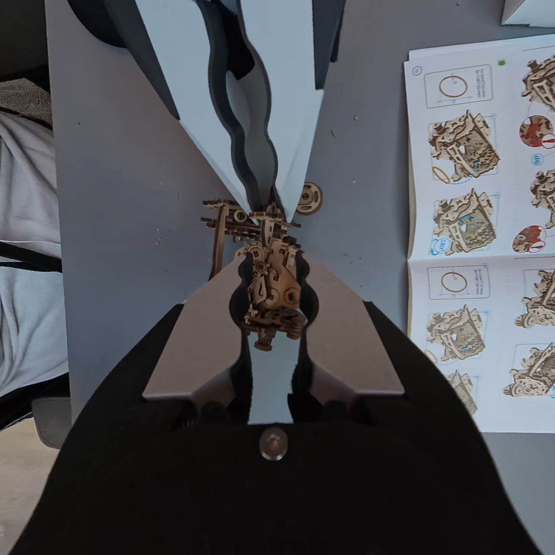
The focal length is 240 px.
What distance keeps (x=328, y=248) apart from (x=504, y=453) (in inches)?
9.34

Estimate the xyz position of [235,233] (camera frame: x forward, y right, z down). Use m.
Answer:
(0.157, -0.027, -0.029)

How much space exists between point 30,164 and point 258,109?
0.242 meters

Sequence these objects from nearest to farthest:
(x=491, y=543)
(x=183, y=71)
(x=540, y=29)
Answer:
(x=491, y=543) → (x=183, y=71) → (x=540, y=29)

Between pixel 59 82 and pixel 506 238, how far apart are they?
375 millimetres

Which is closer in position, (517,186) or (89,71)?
(517,186)

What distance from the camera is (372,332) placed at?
0.081 m

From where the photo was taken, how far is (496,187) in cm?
17.2

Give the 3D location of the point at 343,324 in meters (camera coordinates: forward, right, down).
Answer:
(0.085, 0.023, 0.017)

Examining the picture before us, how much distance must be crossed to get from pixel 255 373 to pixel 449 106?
0.261m

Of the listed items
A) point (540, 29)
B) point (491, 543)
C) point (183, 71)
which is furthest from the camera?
point (540, 29)

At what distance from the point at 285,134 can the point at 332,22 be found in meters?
0.038

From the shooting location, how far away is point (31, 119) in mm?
353

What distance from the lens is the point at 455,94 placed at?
0.566 feet

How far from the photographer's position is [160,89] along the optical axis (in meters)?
0.105

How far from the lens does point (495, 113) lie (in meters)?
0.170

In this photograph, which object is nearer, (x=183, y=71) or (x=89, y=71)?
(x=183, y=71)

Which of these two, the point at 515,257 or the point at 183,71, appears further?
the point at 515,257

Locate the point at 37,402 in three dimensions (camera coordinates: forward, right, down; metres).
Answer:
(0.392, -0.388, 0.203)

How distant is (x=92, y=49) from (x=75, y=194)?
115 mm

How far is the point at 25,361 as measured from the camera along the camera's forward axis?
26.0cm

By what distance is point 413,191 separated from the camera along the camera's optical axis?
0.592 feet

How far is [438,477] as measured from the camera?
46 mm
